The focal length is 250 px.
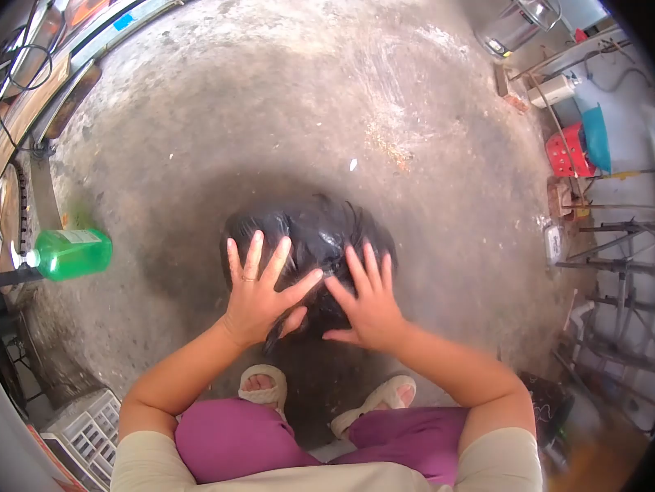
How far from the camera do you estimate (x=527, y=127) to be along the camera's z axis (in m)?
0.599

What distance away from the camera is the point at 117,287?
1.523 feet

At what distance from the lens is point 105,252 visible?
441 millimetres

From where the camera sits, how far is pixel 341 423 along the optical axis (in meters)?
0.535

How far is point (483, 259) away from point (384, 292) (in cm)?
42.9

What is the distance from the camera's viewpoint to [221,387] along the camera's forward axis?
515 millimetres

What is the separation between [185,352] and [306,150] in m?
0.444

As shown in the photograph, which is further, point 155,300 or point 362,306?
point 155,300

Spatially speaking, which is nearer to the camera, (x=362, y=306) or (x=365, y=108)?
(x=362, y=306)

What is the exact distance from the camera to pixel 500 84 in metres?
0.562

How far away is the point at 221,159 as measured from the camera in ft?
1.601

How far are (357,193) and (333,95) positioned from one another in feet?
0.795

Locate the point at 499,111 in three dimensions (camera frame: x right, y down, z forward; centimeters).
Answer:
(55.4, -43.3, 57.8)

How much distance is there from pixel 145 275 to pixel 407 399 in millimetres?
716

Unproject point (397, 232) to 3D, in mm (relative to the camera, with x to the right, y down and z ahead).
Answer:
(160, -31, 558)

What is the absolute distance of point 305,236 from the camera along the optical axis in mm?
296

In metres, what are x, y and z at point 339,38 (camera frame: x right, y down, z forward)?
(0.046, -0.565, 0.515)

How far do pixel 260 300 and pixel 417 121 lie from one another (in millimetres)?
550

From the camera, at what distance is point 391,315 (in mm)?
333

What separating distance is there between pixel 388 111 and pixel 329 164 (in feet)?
0.689

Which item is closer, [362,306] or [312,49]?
[362,306]
